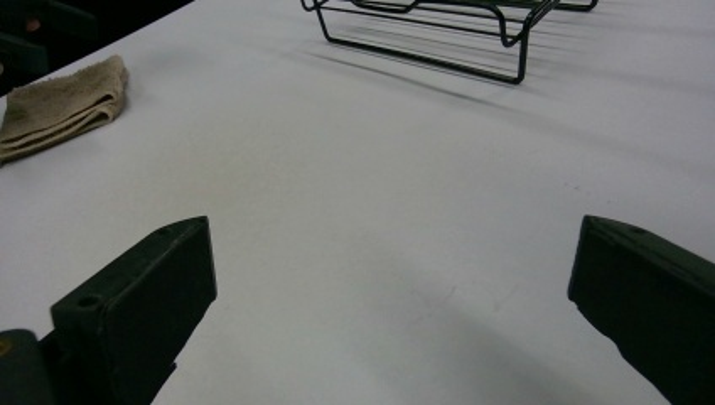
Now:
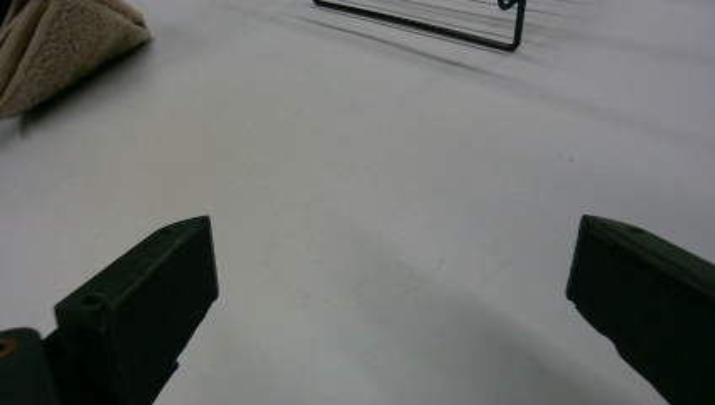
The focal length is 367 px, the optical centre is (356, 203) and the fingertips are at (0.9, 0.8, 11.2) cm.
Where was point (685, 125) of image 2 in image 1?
[686, 154]
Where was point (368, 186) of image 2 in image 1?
[382, 215]
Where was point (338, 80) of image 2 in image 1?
[351, 113]
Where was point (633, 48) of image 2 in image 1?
[633, 80]
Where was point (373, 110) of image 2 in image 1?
[385, 142]
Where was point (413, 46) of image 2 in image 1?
[423, 80]
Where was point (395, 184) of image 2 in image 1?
[408, 213]
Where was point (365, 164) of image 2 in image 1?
[378, 194]
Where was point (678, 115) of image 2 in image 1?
[679, 145]
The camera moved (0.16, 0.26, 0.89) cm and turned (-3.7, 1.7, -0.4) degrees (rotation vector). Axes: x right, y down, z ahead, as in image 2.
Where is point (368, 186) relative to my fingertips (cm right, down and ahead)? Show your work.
Same point in image 1: (382, 215)
Lens distortion: small
Without the rotation = (382, 215) rotated by (3.7, -1.7, 0.4) degrees = (371, 191)
Shift in y = 191 - 186 = 5 px, too small to triangulate
Depth: about 18.9 cm
Right of the camera = (x - centre x) * depth / focal length = (368 - 356) * 18.9 / 367 = 0.6 cm
Down from the camera = (y - centre y) * depth / focal length = (186 - 203) * 18.9 / 367 = -0.9 cm
From the fingertips = (right, down, depth) - fingertips = (0.6, -0.9, 18.9) - (0.9, 0.8, 11.2) = (-0.3, -1.7, 7.7) cm
Is that point where the fingertips would close? no
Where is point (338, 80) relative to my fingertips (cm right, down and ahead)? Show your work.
Same point in image 1: (351, 113)
Lens distortion: small
Without the rotation = (351, 113) rotated by (3.7, -1.7, 0.4) degrees = (341, 87)
Shift in y = 87 - 80 = 7 px, too small to triangulate
Depth: about 25.4 cm
Right of the camera = (x - centre x) * depth / focal length = (338 - 356) * 25.4 / 367 = -1.2 cm
Down from the camera = (y - centre y) * depth / focal length = (80 - 203) * 25.4 / 367 = -8.5 cm
From the fingertips = (right, down, depth) - fingertips = (-1.2, -8.5, 25.4) - (0.9, 0.8, 11.2) = (-2.1, -9.3, 14.2) cm
Is that point where the fingertips would close? no
